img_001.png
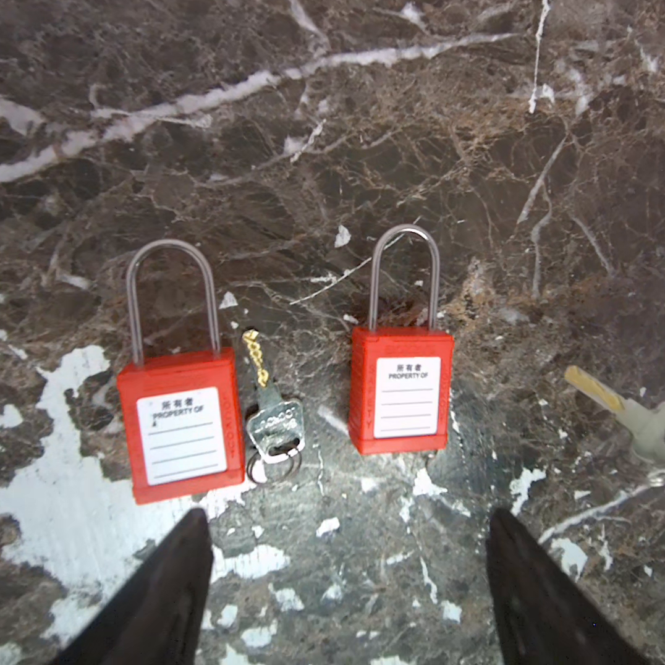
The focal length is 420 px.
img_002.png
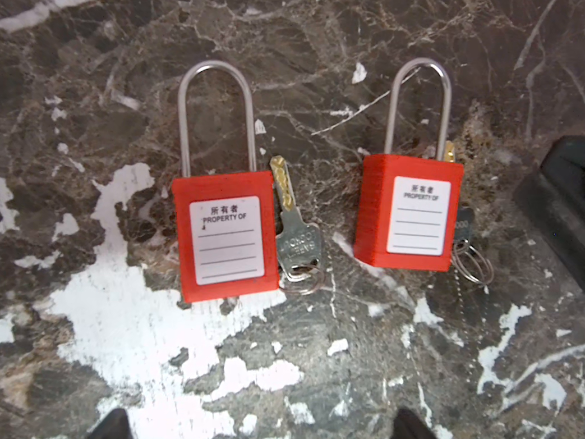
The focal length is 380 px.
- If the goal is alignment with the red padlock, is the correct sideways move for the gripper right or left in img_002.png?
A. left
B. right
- B
